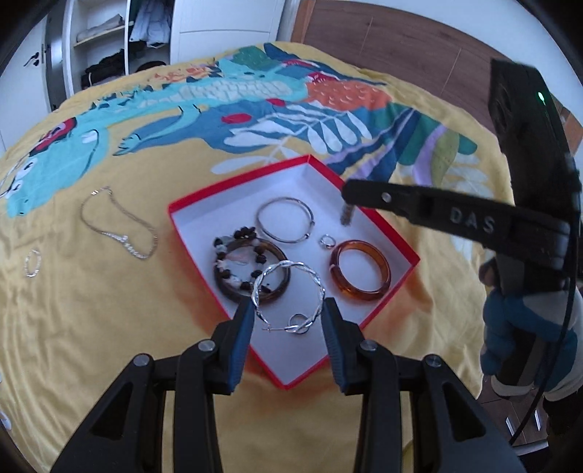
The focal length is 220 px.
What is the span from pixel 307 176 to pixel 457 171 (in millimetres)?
323

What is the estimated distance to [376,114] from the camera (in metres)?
0.459

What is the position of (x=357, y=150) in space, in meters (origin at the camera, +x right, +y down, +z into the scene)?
(0.134, -0.186, 0.392)

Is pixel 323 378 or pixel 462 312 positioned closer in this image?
pixel 323 378

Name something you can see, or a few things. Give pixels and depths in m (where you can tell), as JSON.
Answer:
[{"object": "small hoop", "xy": [32, 262]}, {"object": "amber bangle", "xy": [360, 271]}, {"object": "thin silver bangle", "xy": [285, 220]}, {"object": "red box", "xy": [379, 222], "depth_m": 0.264}, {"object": "beaded bracelet", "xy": [251, 269]}, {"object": "twisted silver hoop", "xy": [289, 297]}]

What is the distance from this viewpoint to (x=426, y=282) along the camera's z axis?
243 millimetres

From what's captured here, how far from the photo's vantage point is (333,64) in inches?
24.95

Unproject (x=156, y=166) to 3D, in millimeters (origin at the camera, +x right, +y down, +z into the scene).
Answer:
(-201, -121, 283)

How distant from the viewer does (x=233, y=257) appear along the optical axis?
0.230 m

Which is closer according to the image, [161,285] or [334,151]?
[161,285]

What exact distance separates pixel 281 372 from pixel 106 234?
0.838 ft

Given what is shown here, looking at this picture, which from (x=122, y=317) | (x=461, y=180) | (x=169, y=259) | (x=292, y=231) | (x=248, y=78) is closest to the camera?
(x=122, y=317)

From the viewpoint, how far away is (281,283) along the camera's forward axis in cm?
22.0

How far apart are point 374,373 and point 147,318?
0.199 metres

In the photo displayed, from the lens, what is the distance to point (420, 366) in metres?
0.067

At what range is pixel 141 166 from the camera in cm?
27.9

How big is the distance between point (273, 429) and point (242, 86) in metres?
0.747

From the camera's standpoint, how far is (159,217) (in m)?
0.238
